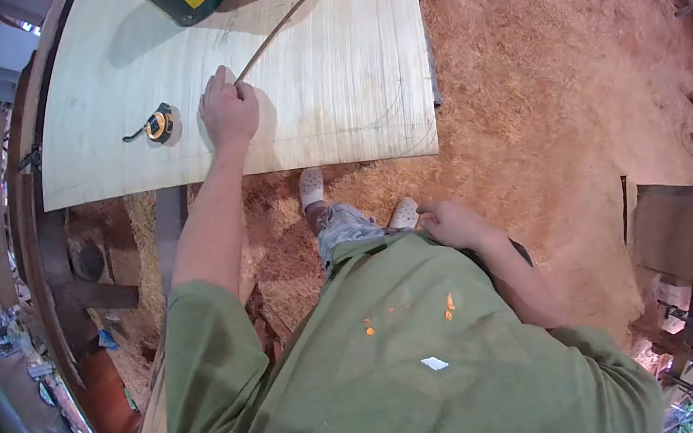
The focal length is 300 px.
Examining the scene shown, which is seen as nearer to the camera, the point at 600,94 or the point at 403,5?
the point at 403,5

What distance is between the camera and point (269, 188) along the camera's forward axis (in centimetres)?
138.8

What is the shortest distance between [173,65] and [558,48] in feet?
5.643

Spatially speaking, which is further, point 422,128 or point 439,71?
point 439,71

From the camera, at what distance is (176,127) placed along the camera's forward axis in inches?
19.40

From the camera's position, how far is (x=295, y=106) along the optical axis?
0.464 metres

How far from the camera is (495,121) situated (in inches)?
47.42

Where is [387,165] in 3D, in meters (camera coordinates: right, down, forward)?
(0.181, -0.227, 1.306)

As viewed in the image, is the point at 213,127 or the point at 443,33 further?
the point at 443,33

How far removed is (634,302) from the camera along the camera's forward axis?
0.975 meters

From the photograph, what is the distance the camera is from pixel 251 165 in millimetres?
477

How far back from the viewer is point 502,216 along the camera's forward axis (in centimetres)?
123.4

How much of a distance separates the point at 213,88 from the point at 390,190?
97.7 centimetres

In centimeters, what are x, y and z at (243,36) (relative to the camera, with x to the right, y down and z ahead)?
(-20.7, -33.0, 45.9)

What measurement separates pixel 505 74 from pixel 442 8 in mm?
484

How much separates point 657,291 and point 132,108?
2.277 meters

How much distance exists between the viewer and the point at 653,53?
0.889m

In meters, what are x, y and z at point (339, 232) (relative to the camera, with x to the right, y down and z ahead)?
(-0.015, 0.036, 0.686)

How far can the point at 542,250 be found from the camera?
1.200 metres

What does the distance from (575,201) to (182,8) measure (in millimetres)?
1690

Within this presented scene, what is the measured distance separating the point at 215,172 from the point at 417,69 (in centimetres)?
35.2
